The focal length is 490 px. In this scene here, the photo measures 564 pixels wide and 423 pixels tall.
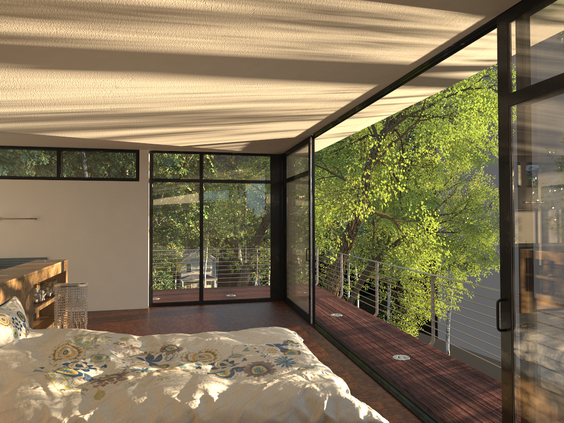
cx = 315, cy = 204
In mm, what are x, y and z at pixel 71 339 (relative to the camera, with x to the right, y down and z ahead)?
(-1465, 808, 2919)

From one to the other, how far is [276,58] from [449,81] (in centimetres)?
212

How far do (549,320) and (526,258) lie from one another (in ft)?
1.00

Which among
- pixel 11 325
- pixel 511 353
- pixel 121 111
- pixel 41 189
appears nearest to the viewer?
pixel 511 353

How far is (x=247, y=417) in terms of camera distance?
2.14 meters

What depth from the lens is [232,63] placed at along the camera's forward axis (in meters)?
2.68

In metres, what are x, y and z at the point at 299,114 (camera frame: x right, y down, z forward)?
(-0.15, -0.86, 4.66)

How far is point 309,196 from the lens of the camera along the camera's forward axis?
6472mm

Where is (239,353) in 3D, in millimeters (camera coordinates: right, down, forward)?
(-469, 916, 2992)

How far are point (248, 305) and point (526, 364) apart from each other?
19.3 ft

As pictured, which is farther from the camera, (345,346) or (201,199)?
(201,199)

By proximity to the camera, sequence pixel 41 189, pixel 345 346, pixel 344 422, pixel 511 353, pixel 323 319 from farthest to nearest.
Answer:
pixel 41 189 > pixel 323 319 > pixel 345 346 > pixel 511 353 > pixel 344 422

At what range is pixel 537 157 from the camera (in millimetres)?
2288

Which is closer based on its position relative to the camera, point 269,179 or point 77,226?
point 77,226

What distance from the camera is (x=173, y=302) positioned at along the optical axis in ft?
25.5

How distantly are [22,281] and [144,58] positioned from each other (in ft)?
7.77

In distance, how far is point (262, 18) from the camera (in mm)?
2102

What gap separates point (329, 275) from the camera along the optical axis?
1148cm

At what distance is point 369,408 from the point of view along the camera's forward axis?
92.0 inches

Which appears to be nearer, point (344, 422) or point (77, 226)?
point (344, 422)

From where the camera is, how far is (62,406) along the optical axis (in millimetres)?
2102

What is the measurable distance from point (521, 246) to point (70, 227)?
682 cm

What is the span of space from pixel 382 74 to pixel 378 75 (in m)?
0.03
